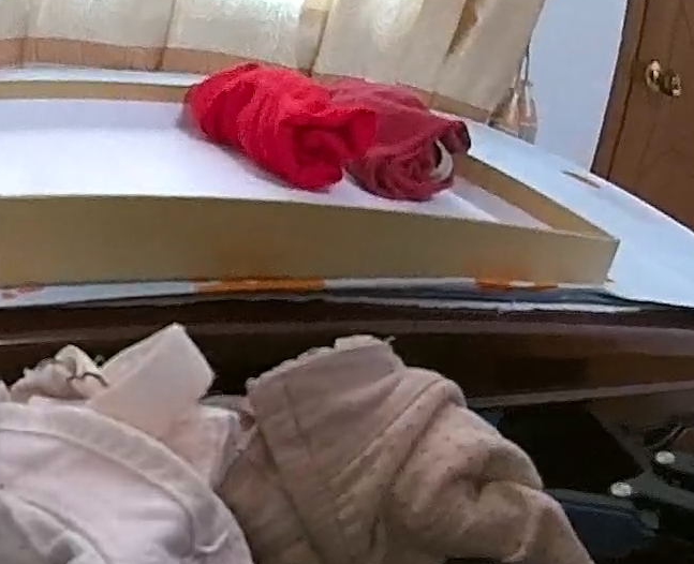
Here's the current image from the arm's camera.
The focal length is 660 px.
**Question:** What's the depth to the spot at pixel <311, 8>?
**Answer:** ~0.755 m.

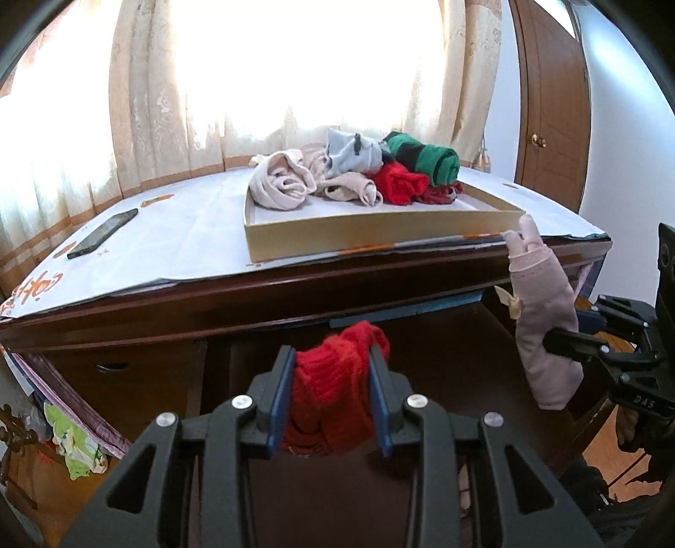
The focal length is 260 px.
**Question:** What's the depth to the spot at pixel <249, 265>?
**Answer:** ~0.180 m.

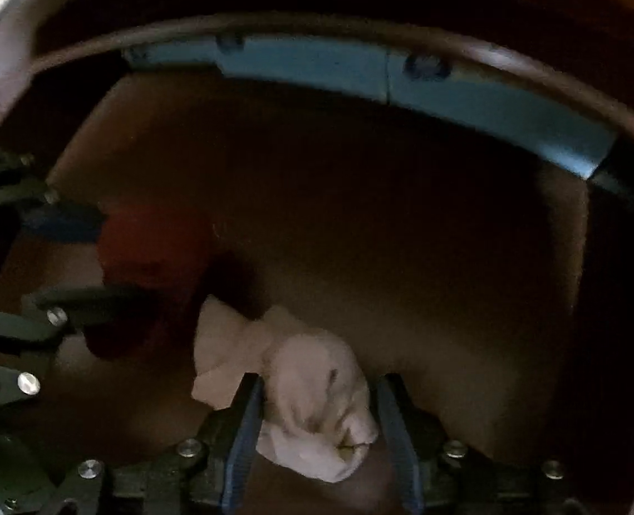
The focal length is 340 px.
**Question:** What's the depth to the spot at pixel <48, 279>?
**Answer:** ~0.180 m.

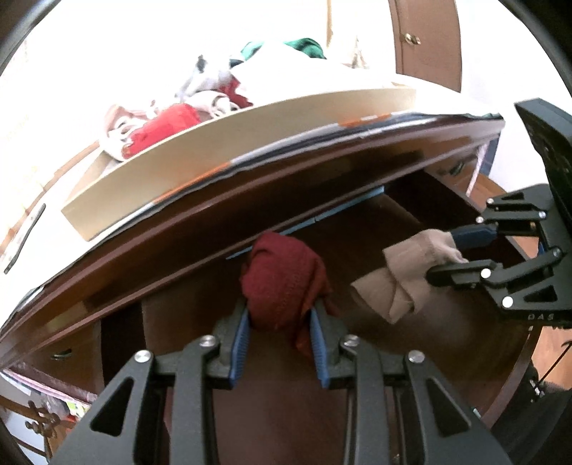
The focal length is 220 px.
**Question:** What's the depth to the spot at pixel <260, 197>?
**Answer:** ~0.116 m.

